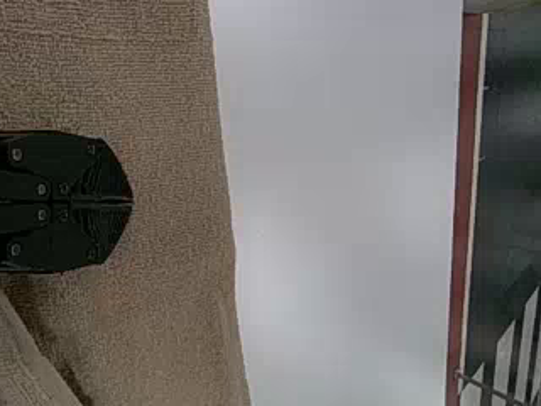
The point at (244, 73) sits 9 in from the camera.
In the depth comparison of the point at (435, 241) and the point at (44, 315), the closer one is the point at (44, 315).
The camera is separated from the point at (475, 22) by 89 in.
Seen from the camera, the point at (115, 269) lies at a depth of 7 in.
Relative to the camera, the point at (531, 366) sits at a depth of 177 in.
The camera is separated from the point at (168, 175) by 8 in.
